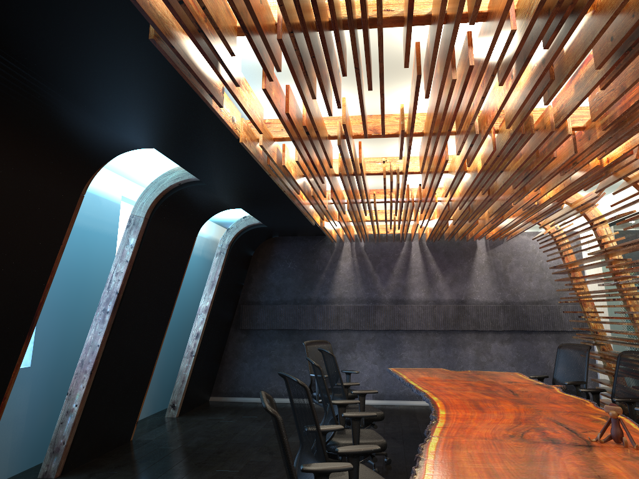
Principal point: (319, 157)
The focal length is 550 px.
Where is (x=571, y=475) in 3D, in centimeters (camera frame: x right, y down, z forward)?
(131, 166, 285)

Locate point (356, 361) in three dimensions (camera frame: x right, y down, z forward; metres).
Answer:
(0.69, 3.78, 10.14)

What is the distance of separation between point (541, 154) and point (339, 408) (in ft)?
9.87

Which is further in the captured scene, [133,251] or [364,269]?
[364,269]

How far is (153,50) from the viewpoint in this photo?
10.1 feet

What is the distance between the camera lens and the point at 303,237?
1087 cm

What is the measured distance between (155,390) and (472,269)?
6.01 meters

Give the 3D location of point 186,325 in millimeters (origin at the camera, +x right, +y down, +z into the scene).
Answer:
(-2561, 3255, 10570)

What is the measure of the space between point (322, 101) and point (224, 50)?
2.34 m

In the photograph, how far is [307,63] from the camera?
305 cm

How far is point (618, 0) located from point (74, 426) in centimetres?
615

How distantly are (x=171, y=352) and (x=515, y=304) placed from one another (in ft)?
20.7

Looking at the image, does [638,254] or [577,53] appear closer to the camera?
[577,53]

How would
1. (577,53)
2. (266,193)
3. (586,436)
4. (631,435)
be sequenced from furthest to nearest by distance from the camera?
(266,193) → (586,436) → (631,435) → (577,53)

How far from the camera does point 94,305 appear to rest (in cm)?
728

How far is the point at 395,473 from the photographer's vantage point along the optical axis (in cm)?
572

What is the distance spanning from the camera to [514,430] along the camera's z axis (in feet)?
12.9

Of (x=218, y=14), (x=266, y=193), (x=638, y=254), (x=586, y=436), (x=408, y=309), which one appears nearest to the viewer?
(x=218, y=14)

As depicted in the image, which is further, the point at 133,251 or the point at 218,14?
the point at 133,251

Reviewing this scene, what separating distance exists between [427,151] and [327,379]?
4596 millimetres

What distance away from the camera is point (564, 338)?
386 inches

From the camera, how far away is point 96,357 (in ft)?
19.1

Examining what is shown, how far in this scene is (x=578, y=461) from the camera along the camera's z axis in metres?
3.12
